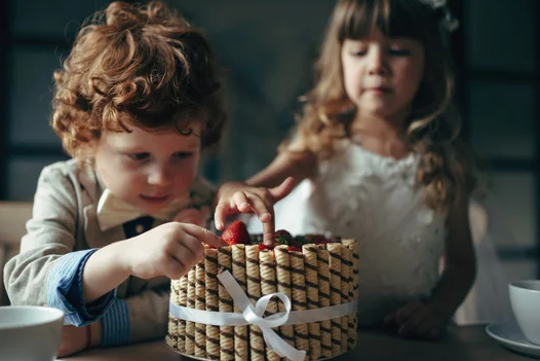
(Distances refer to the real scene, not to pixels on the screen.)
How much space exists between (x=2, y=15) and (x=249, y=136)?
1.68m

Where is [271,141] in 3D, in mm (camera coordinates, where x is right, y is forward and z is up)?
(10, 3729, 258)

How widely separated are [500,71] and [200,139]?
8.63 feet

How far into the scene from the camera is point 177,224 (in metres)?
0.66

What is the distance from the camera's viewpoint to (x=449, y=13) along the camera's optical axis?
3.78 feet

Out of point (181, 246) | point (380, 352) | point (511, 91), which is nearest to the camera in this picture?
point (181, 246)

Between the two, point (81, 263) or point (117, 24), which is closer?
point (81, 263)

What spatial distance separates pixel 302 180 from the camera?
1.16 metres

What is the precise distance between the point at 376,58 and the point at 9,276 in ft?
2.30

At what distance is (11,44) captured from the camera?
103 inches

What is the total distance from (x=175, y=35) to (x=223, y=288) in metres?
0.45

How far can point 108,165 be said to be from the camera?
854 mm

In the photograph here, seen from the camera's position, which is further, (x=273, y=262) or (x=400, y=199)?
(x=400, y=199)

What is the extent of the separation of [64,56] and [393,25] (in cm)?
62

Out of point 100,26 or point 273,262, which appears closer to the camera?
point 273,262

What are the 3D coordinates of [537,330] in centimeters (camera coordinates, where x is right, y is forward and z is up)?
(36, 77, -20)

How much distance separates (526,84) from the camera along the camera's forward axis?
3146mm

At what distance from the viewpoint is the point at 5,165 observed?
8.62ft

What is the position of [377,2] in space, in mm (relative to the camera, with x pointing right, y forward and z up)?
(198, 1046, 328)

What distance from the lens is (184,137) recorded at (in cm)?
84

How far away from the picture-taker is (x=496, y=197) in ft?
10.3

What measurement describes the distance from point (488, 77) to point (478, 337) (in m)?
2.51

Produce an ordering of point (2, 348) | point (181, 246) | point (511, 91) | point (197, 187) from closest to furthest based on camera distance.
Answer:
1. point (2, 348)
2. point (181, 246)
3. point (197, 187)
4. point (511, 91)
